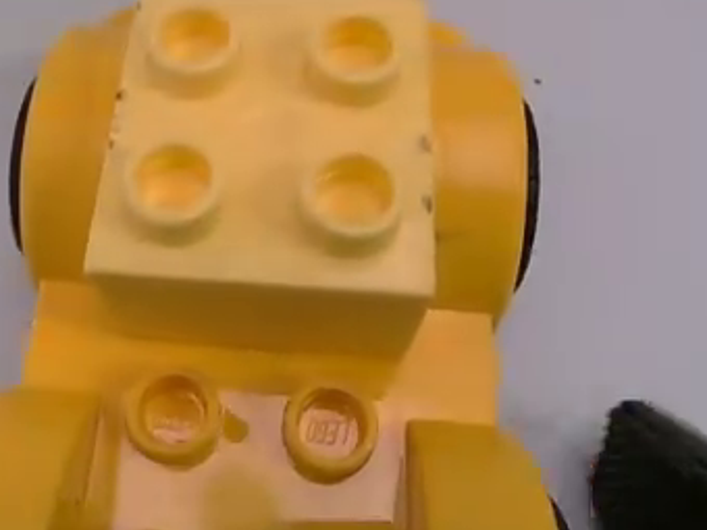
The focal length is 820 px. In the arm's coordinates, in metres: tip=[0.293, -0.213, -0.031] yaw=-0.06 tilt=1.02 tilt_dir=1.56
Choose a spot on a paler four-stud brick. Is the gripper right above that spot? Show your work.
Paler four-stud brick: at (267, 142)
Going straight down, the gripper lands at: (246, 454)
Offset right in the picture ≈ 0.005 m
Offset up in the picture ≈ 0.023 m
Picture right, in the arm's axes = (cos(yaw), sin(yaw)) = (cos(-0.06), sin(-0.06)) = (0.998, -0.060)
Picture up, in the arm's axes = (-sin(yaw), cos(yaw)) = (0.060, 0.998)
Move = offset right · picture right + offset up · picture up = 0.005 · (0.998, -0.060) + 0.023 · (0.060, 0.998) = (0.006, 0.023) m
New position = tip + move = (0.293, -0.213) + (0.006, 0.023) = (0.299, -0.190) m
Distance to move = √(0.006² + 0.023²) = 0.024 m
Lined up (within 0.02 m)? 0.024 ≥ 0.02, so no
